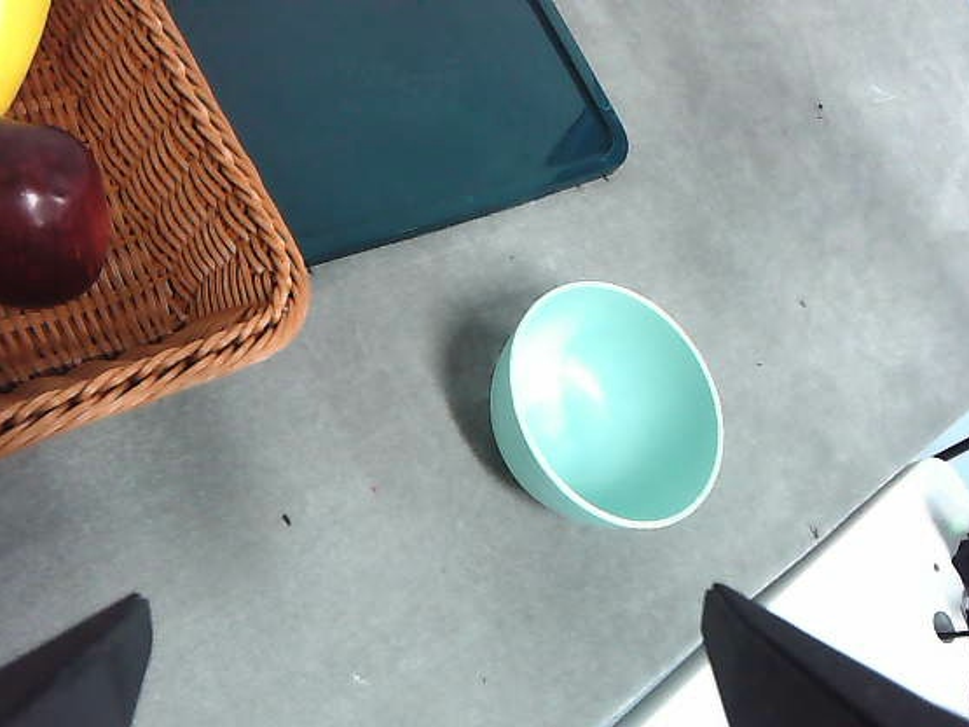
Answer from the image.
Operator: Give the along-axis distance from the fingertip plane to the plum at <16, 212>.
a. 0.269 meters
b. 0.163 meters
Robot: b.
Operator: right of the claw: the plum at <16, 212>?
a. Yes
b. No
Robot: b.
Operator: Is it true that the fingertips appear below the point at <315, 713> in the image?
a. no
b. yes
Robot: a.
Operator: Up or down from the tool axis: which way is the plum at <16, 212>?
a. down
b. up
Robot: b.
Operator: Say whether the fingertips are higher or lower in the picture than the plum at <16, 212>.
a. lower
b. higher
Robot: a.
